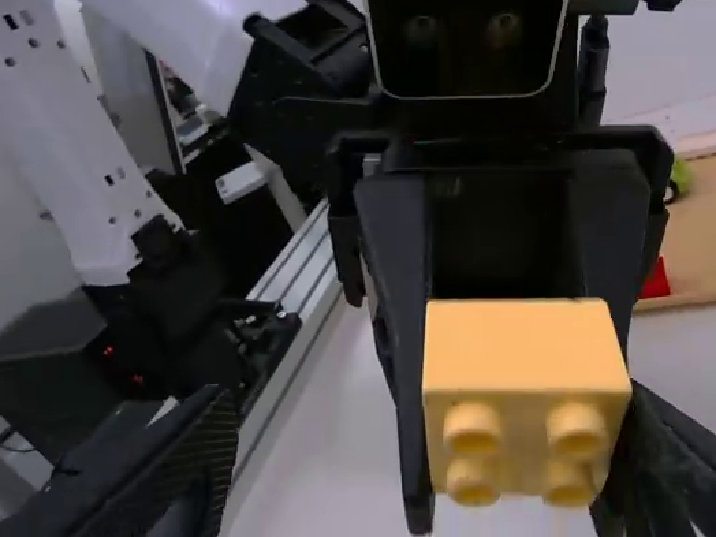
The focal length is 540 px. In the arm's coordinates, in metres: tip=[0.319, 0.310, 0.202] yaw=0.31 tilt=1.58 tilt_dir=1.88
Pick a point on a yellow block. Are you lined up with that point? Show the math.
Yellow block: pixel (526, 345)
Where the gripper would land, going straight down: (442, 456)
Offset right in the picture ≈ 0.021 m
Offset up in the picture ≈ 0.001 m
Picture right, in the arm's axes = (cos(yaw), sin(yaw)) = (cos(0.31), sin(0.31)) = (0.952, 0.305)
Picture up, in the arm's axes = (-sin(yaw), cos(yaw)) = (-0.305, 0.952)
Move = offset right * picture right + offset up * picture up = 0.021 * (0.952, 0.305) + 0.001 * (-0.305, 0.952) = (0.020, 0.007) m
New position = tip + move = (0.319, 0.310) + (0.020, 0.007) = (0.339, 0.317) m
Distance to move = sqrt(0.020^2 + 0.007^2) = 0.021 m
Lined up (within 0.02 m)? 0.021 >= 0.02, so no
